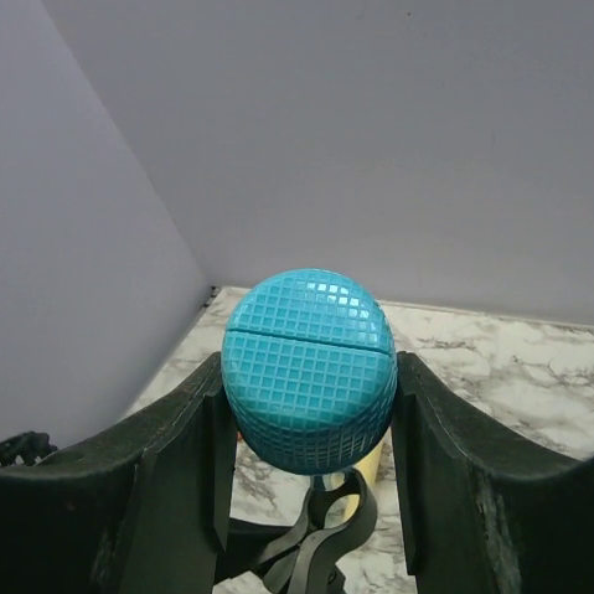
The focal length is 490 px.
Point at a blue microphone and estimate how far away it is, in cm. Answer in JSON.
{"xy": [308, 347], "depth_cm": 10.5}
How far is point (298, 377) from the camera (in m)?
0.102
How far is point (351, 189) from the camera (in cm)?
79.3
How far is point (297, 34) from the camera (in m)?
0.642
